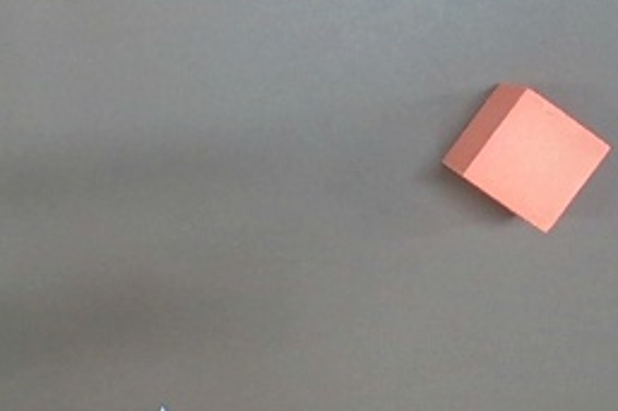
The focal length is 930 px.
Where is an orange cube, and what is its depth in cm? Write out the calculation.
Position in the image: (525, 152)
Opposite edges: (493, 198), (560, 110)
Size in pixels = √((560 − 493)² + (198 − 110)²) = 111 px
Actual size ≈ 6.2 cm
Distance = focal length × actual size ÷ size in pixels = 930 × 6.2 ÷ 111 = 51.9 cm
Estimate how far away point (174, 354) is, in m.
0.61
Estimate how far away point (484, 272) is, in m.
0.59
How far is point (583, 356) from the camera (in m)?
0.60
